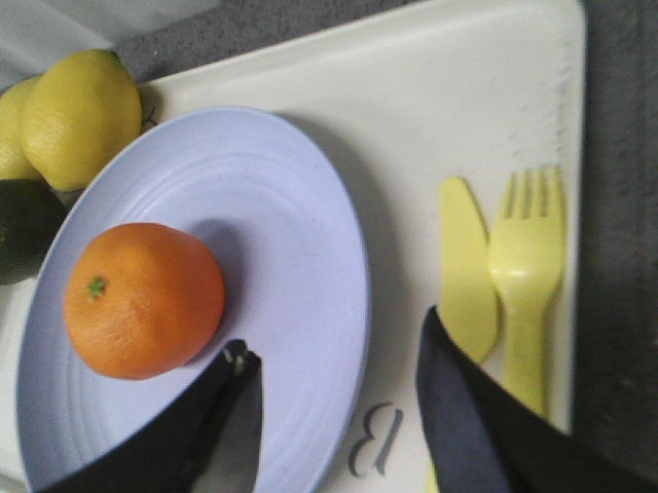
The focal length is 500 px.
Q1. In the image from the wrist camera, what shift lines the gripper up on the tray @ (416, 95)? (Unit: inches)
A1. It needs 1.5 inches to the right and 1.9 inches up.

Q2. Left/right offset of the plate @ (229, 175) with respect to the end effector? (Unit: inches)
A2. That's 2.3 inches to the left.

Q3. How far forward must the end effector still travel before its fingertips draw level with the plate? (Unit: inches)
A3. 7.0 inches ahead.

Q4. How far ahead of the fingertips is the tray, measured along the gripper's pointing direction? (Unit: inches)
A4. Looks like 5.6 inches.

